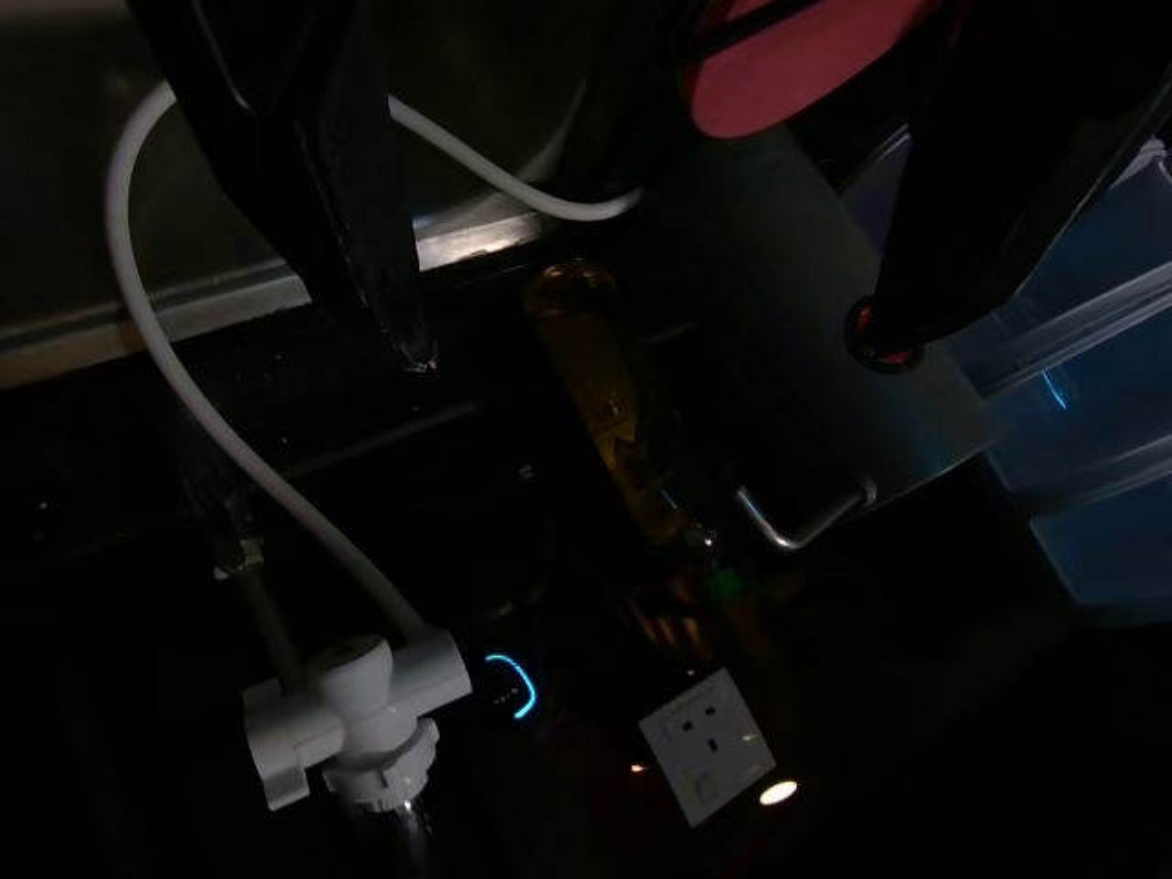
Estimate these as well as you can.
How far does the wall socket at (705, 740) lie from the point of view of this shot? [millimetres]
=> 520
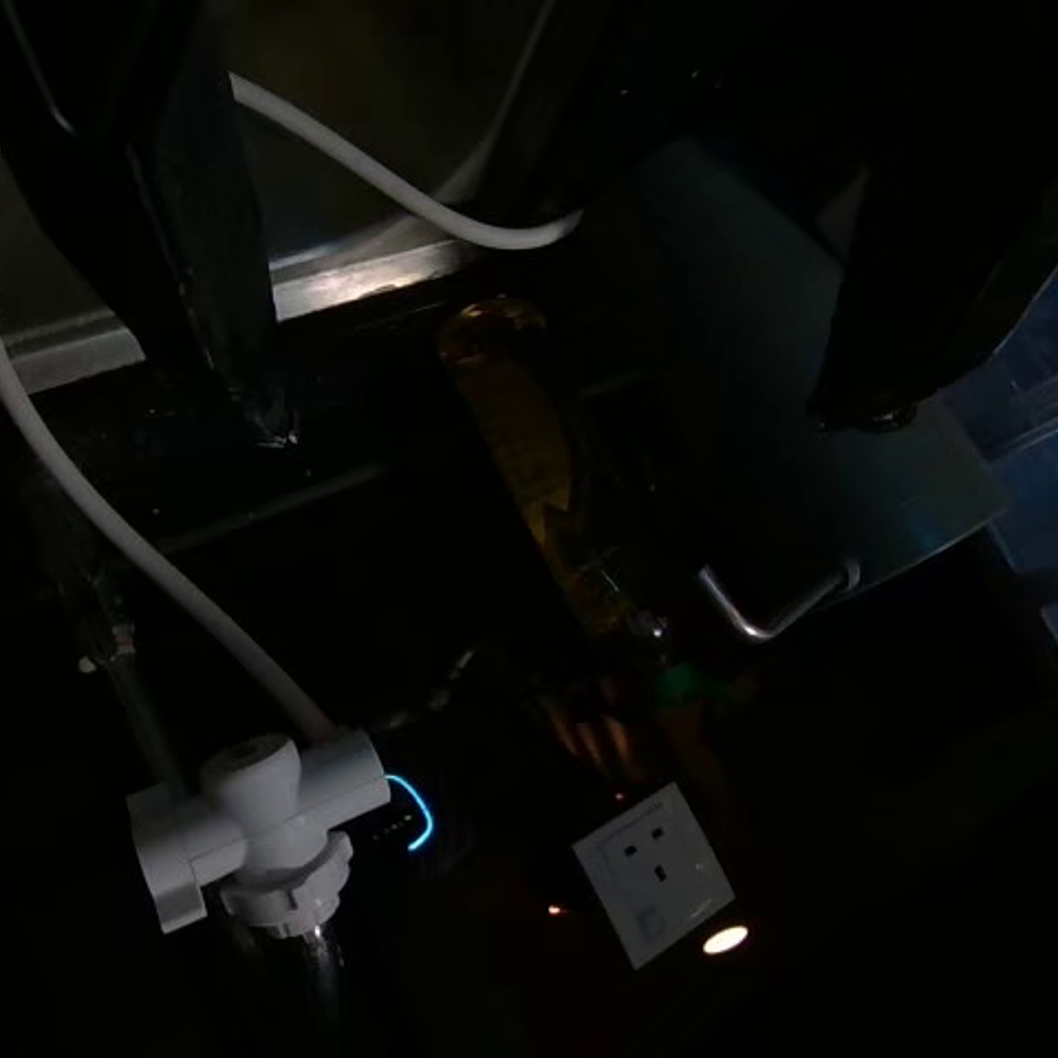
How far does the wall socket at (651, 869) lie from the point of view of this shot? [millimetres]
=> 531
